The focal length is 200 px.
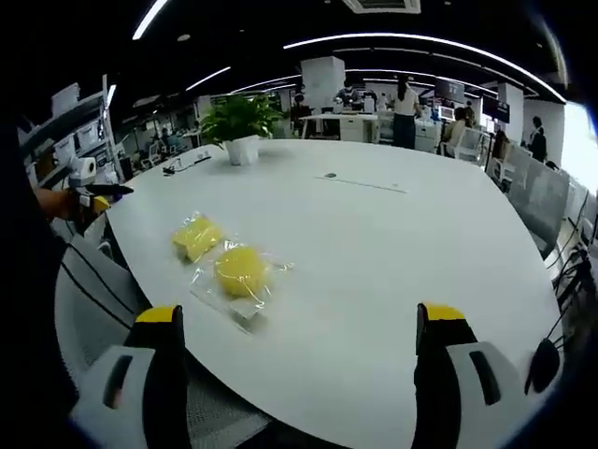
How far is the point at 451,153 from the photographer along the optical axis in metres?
1.919

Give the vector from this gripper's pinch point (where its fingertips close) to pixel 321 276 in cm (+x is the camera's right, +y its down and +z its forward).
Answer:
(2.2, 3.1, 17.0)

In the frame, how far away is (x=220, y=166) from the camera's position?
0.914 meters

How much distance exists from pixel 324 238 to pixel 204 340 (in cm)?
27.7

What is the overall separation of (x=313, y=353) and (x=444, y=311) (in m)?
0.172

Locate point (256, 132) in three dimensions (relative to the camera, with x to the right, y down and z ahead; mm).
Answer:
(-189, -382, 775)

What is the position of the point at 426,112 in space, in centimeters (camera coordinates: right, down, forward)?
(315.8, -270.9, 363.0)

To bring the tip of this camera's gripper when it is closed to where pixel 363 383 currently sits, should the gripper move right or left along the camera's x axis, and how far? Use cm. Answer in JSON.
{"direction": "right", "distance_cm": 5.9}

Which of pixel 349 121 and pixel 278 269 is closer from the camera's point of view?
pixel 278 269

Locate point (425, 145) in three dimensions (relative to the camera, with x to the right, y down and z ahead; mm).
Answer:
(1907, -1149, 2400)

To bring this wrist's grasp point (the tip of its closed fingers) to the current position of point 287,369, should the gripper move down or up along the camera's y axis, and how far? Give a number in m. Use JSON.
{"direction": "down", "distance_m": 0.116}

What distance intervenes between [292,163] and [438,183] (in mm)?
570

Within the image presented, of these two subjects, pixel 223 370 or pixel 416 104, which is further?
pixel 416 104

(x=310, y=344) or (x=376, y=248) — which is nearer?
(x=310, y=344)

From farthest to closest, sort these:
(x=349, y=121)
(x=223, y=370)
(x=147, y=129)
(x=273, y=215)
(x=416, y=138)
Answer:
(x=147, y=129)
(x=349, y=121)
(x=416, y=138)
(x=273, y=215)
(x=223, y=370)

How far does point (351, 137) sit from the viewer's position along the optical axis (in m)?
2.967

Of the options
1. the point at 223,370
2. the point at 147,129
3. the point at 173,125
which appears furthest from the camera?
the point at 173,125

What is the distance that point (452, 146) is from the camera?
6.123 feet

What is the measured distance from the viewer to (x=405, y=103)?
78.63 inches

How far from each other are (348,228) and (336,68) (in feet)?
19.279

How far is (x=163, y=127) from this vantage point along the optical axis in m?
4.523

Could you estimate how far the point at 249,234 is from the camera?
16.05 inches

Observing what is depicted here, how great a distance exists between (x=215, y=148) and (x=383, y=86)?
616.1 centimetres

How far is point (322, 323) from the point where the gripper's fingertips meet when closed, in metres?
0.129

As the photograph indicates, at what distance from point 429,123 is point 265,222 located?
3223 mm

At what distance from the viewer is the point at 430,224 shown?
0.370 m

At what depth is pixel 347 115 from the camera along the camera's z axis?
9.579ft
